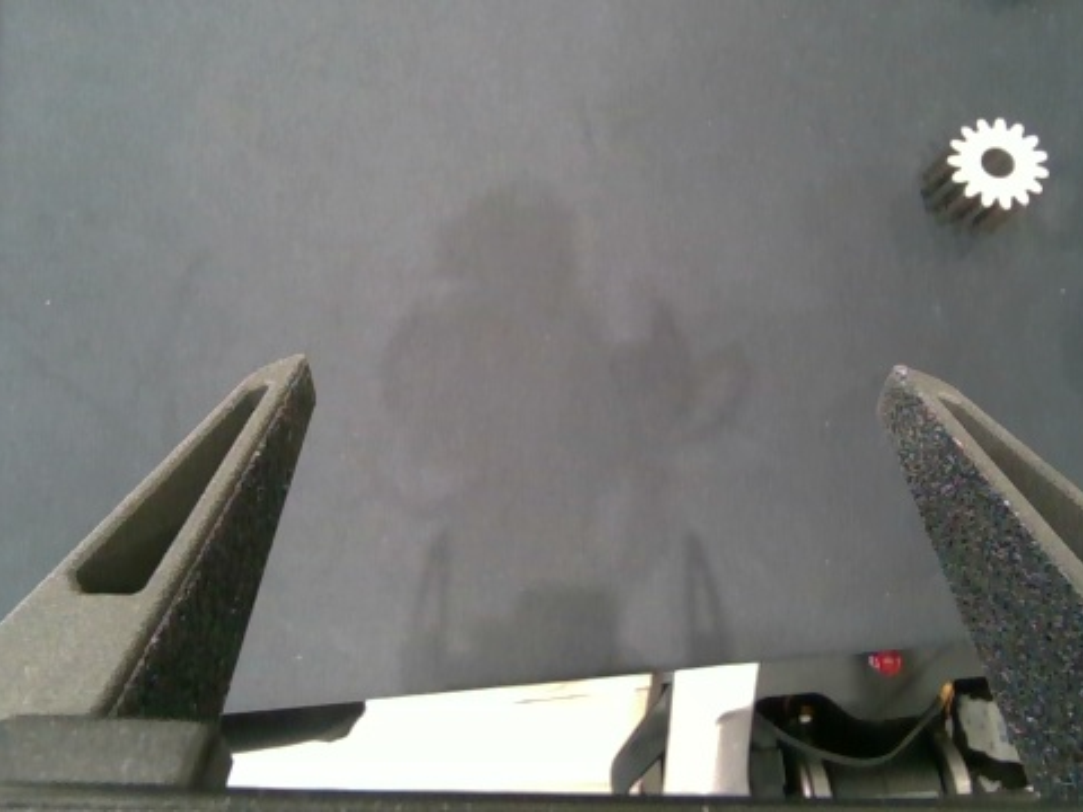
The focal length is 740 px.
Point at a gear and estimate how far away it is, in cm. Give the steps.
Position in the image: (980, 181)
Endpoints: (951, 146), (1021, 206)
Span in the image = sqrt((1021 - 951)**2 + (206 - 146)**2) = 92 px
Actual span ~ 4.0 cm
Distance from the camera = focal length * actual span / span in the image = 740 * 4.0 / 92 = 32.2 cm
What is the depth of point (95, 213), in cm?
34.8
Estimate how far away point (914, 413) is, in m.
0.116
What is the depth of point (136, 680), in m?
0.068
